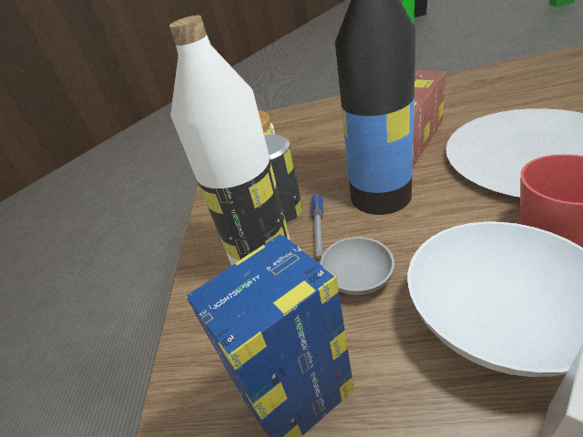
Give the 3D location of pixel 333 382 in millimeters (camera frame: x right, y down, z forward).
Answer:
(36, 145, 345)

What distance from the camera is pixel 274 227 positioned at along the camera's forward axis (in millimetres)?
466

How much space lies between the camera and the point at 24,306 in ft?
4.958

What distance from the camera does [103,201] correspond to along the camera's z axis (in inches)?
79.55

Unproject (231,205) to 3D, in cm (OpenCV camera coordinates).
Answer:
(-6.7, -1.5, 42.2)

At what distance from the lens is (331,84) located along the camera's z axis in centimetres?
261.5

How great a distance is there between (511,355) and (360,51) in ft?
1.104

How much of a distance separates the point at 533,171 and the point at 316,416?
0.363 metres

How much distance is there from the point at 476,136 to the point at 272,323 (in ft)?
1.781

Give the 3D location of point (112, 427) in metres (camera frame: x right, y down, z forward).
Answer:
(-0.519, 0.605, 1.074)

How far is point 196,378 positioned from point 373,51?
1.314 ft

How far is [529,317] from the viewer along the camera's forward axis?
407mm

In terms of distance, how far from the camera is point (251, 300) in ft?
0.876

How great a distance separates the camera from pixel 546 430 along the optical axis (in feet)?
1.025

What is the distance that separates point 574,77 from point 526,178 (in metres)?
0.437

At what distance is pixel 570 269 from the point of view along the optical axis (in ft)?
1.327

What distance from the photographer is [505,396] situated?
0.358 metres

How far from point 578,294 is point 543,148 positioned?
29.2 centimetres
